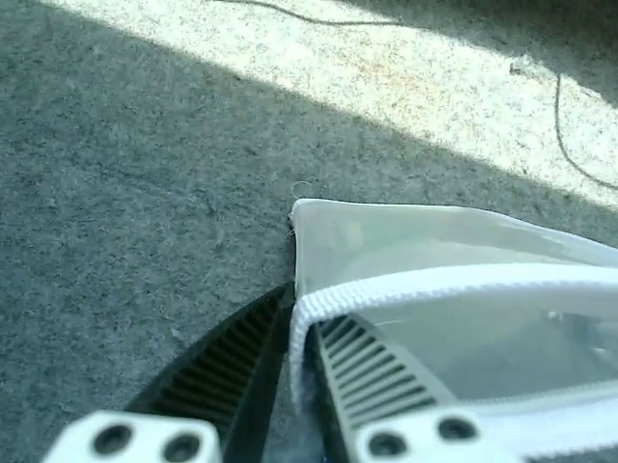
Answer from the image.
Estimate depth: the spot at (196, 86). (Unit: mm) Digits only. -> 309
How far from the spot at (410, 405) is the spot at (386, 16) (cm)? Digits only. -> 31.1
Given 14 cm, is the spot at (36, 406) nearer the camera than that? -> Nope.
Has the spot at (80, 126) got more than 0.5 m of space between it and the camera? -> Nope.
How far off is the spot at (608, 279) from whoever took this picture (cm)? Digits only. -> 11.8
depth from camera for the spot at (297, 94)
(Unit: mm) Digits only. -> 313
